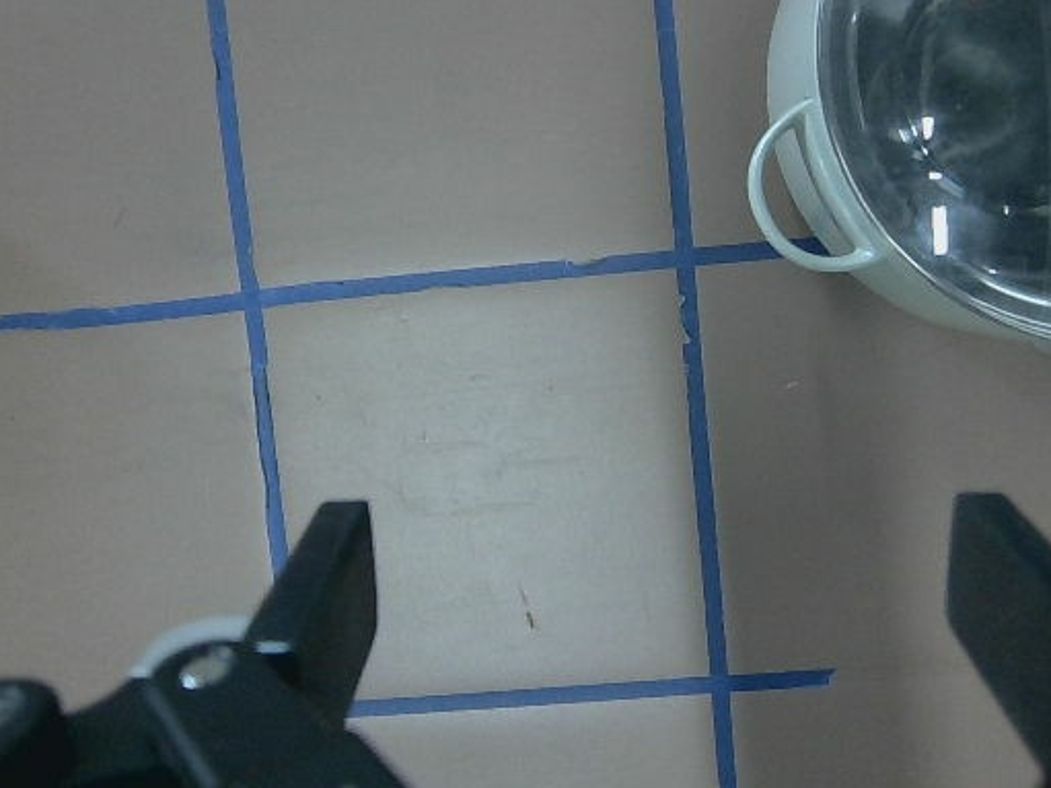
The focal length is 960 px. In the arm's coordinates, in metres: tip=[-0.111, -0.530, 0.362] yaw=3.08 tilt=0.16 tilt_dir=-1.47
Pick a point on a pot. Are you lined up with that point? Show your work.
Pot: pixel (996, 138)
Going straight down, the gripper lands at: (646, 332)
Offset right in the picture ~ 0.164 m
Offset up in the picture ~ 0.093 m
Picture right, in the arm's axes = (cos(yaw), sin(yaw)) = (cos(3.08), sin(3.08)) = (-0.998, 0.062)
Picture up, in the arm's axes = (-sin(yaw), cos(yaw)) = (-0.062, -0.998)
Move = offset right * picture right + offset up * picture up = 0.164 * (-0.998, 0.062) + 0.093 * (-0.062, -0.998) = (-0.169, -0.083) m
New position = tip + move = (-0.111, -0.530) + (-0.169, -0.083) = (-0.280, -0.613) m
Length of the move = sqrt((-0.169)**2 + (-0.083)**2) = 0.188 m
Lined up (within 0.02 m)? 0.188 >= 0.02, so no
